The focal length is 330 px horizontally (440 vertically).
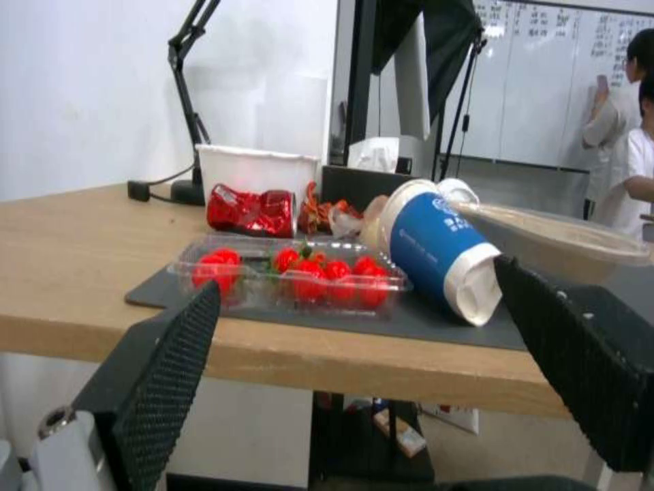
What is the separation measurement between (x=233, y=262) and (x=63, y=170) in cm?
84.6

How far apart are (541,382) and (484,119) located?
263.7 cm

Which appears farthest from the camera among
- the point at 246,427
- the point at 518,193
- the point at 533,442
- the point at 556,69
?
the point at 518,193

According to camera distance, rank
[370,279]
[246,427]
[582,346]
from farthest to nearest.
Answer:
[246,427] > [370,279] > [582,346]

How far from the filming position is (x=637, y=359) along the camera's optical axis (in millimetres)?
65

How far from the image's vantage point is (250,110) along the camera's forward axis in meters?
0.82

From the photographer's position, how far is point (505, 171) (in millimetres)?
2913

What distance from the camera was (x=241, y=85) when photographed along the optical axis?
810 millimetres

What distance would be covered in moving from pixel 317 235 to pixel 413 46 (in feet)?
3.08

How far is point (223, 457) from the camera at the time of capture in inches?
39.24

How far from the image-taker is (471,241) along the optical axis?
280mm

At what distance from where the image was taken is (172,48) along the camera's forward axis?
720mm

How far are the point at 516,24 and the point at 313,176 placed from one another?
255.6cm

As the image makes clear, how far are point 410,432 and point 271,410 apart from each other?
0.54m

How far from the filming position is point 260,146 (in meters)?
0.83

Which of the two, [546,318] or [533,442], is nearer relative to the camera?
[546,318]

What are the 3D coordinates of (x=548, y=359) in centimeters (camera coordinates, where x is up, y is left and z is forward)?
(-2.2, -6.0, 9.0)

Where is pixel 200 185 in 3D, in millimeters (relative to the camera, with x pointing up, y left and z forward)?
(97, 256, 653)

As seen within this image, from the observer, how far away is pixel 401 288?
27.0 centimetres

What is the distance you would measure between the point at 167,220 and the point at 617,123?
2.68 metres

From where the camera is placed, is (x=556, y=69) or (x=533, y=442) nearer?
(x=533, y=442)

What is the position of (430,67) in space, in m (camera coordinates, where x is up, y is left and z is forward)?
(0.536, -0.390, 1.288)

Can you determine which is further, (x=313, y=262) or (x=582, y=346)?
(x=313, y=262)
